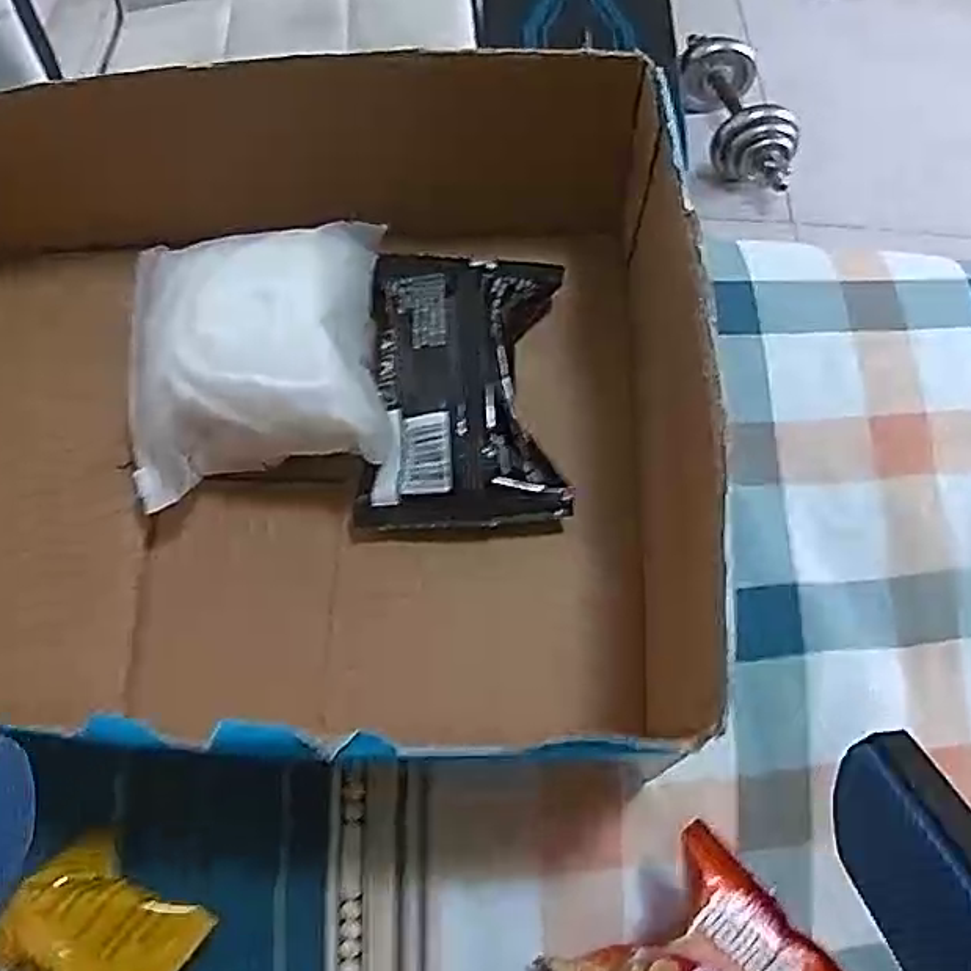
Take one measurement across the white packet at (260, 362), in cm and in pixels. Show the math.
Actual span ≈ 9.1 cm
Edge pixels: (252, 235), (267, 468)
Span in pixels = √((267 - 252)² + (468 - 235)²) = 233 px
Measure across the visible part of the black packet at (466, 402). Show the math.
Actual span ≈ 11.3 cm
Edge pixels: (462, 538), (471, 261)
Span in pixels = √((471 - 462)² + (538 - 261)²) = 277 px
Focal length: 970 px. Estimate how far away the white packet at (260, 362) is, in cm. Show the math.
Distance = focal length · actual span / span in pixels = 970 · 9.1 / 233 = 37.9 cm
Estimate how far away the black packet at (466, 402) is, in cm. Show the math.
Distance = focal length · actual span / span in pixels = 970 · 11.3 / 277 = 39.6 cm
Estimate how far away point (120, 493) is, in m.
0.391
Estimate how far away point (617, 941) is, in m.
0.312
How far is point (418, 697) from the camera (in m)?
0.351
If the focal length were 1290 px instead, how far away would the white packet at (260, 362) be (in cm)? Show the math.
Distance = focal length · actual span / span in pixels = 1290 · 9.1 / 233 = 50.4 cm
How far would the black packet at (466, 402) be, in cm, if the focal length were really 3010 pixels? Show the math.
Distance = focal length · actual span / span in pixels = 3010 · 11.3 / 277 = 122.8 cm
